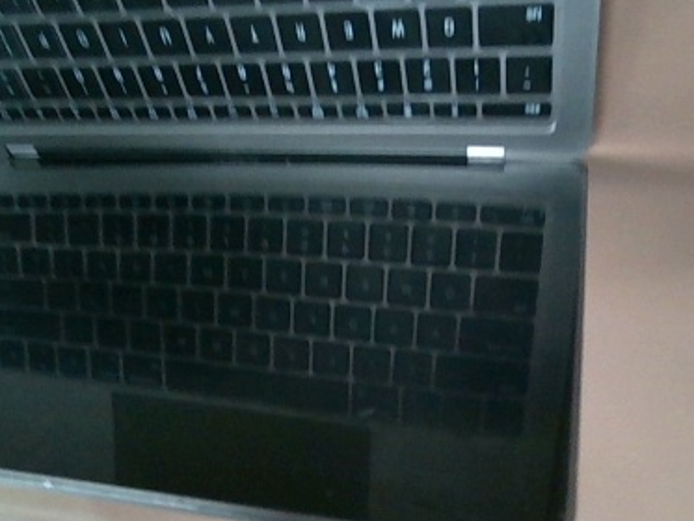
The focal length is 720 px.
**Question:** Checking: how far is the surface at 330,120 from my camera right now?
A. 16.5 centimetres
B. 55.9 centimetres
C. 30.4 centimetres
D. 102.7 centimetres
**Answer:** C

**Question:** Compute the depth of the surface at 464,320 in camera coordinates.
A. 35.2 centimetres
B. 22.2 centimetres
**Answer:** B

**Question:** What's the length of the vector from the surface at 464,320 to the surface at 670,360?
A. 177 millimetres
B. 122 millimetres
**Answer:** A

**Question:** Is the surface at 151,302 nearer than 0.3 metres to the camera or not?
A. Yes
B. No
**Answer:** A

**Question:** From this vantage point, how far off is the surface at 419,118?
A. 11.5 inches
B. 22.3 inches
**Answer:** A

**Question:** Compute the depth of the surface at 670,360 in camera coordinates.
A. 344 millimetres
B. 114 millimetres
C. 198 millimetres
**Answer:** A

